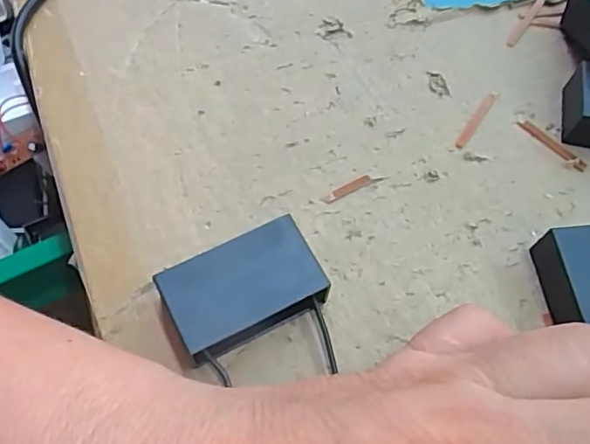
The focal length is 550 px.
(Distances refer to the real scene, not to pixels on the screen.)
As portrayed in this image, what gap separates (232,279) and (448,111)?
0.117 metres

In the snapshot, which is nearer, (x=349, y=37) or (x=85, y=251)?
(x=85, y=251)

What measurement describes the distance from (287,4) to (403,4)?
0.053 meters

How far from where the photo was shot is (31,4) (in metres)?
0.238

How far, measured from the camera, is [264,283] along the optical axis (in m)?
0.169

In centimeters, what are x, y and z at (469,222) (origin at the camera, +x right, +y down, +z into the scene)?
(6.4, 0.0, 20.3)

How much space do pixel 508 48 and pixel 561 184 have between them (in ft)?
0.233

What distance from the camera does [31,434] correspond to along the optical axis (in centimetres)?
11.6

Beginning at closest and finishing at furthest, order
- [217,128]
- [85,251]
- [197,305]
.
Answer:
[197,305]
[85,251]
[217,128]

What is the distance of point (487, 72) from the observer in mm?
236

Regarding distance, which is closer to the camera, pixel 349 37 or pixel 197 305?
pixel 197 305

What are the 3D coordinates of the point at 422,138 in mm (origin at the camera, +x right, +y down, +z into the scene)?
(51, -33, 219)

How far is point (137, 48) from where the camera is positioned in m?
0.235

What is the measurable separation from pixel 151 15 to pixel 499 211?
0.168 metres

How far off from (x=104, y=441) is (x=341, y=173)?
12.9 centimetres

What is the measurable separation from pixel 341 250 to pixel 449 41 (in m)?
0.113

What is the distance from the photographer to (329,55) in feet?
0.779

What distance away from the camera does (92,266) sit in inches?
7.49

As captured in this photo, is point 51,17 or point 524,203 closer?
point 524,203

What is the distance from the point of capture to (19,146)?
1.186 ft

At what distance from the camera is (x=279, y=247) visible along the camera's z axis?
0.572ft

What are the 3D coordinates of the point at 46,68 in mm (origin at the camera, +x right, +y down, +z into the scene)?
(-102, -63, 228)

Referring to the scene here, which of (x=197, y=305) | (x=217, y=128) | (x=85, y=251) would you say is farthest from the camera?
(x=217, y=128)
